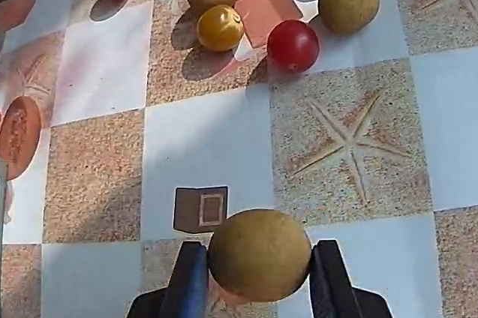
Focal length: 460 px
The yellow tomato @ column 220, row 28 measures 0.8in across.
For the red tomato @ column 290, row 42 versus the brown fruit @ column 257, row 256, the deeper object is the red tomato.
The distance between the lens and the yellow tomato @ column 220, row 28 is 8.0in.
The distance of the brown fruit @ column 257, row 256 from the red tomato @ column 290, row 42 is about 4.0in.
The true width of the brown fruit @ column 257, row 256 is 1.0in.
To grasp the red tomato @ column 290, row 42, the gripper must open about 0.9in.
